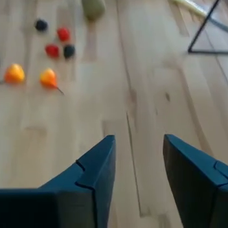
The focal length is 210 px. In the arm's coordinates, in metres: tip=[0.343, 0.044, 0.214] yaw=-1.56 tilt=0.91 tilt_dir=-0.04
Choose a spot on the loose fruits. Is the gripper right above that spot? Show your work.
Loose fruits: at (48, 78)
Where the gripper would land: (119, 205)
Error right in the picture: about -0.126 m
Error up in the picture: about 0.194 m
Picture right, in the arm's axes = (cos(yaw), sin(yaw)) = (cos(-1.56), sin(-1.56)) = (0.011, -1.000)
Picture up, in the arm's axes = (-sin(yaw), cos(yaw)) = (1.000, 0.011)
Move = error right * picture right + error up * picture up = -0.126 * (0.011, -1.000) + 0.194 * (1.000, 0.011) = (0.193, 0.128) m
Target = tip + move = (0.343, 0.044) + (0.193, 0.128) = (0.536, 0.172) m
Length of the move = sqrt(0.193^2 + 0.128^2) = 0.232 m
Lined up (within 0.02 m)? 0.232 >= 0.02, so no
